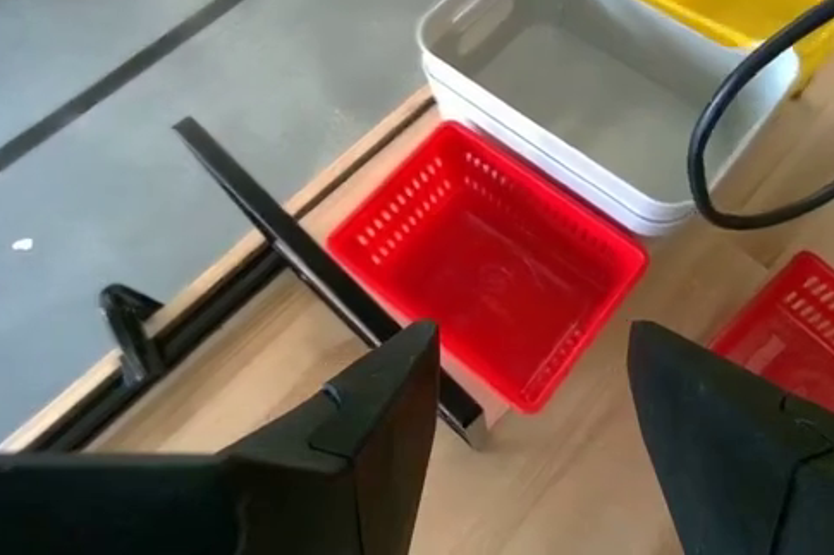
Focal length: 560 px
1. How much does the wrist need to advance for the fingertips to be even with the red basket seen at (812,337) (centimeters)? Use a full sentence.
Along where the gripper points, the separation between its tips and the red basket seen at (812,337) is 25.1 centimeters.
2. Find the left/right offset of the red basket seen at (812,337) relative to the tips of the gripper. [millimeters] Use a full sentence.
The lateral shift required before the jaws line up with the red basket seen at (812,337) is 214 millimeters to the right.
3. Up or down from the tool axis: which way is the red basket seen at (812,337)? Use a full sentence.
To aim directly at the red basket seen at (812,337), the end effector must shift, in its own frame, down.
